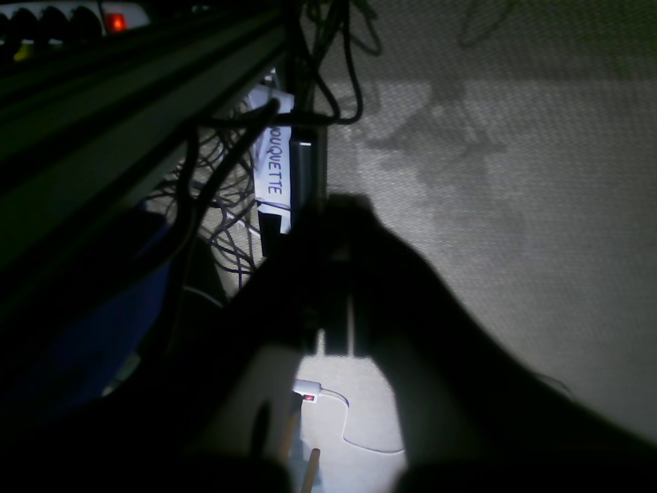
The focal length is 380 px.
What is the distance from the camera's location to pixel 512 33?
0.460 meters

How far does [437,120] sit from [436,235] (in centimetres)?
19.6

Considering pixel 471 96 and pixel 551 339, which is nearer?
pixel 471 96

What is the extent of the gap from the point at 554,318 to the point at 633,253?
0.589 ft

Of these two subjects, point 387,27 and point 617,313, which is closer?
point 387,27

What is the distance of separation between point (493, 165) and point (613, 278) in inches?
13.05

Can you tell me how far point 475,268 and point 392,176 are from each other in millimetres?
237

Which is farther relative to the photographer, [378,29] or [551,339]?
[551,339]

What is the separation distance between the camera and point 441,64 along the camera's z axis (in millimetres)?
485

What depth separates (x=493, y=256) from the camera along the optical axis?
64.8 cm

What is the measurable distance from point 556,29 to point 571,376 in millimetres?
711

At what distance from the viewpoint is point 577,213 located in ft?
1.922

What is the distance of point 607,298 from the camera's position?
0.681m

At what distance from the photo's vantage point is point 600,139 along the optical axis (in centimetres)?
52.0

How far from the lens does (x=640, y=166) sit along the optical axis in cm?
53.6

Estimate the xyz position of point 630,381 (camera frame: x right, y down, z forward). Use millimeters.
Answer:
(673, 301, 810)

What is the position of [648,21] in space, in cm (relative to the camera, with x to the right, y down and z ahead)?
(38.8, -27.2, 43.8)

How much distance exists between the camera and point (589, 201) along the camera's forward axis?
0.573 meters

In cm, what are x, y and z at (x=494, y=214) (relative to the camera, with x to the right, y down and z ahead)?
(26.9, -5.1, 60.0)

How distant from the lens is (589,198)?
57.1cm

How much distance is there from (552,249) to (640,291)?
0.207m
